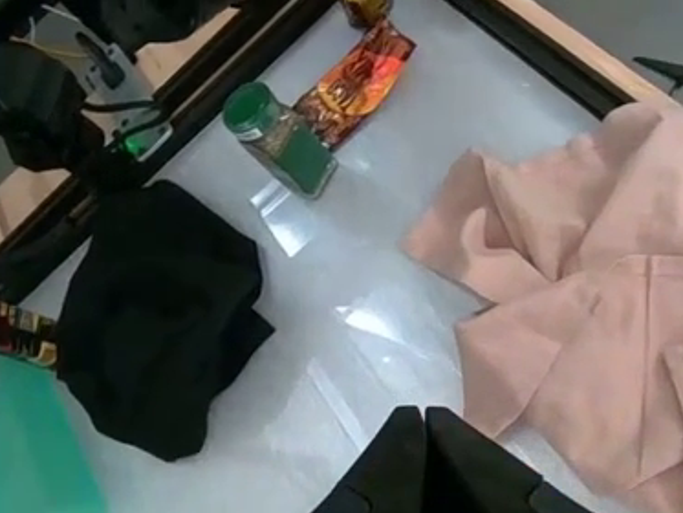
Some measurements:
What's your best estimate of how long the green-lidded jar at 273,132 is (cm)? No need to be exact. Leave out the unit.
11
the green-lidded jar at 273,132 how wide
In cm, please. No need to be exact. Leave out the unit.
5
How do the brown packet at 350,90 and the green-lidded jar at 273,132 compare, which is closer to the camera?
green-lidded jar
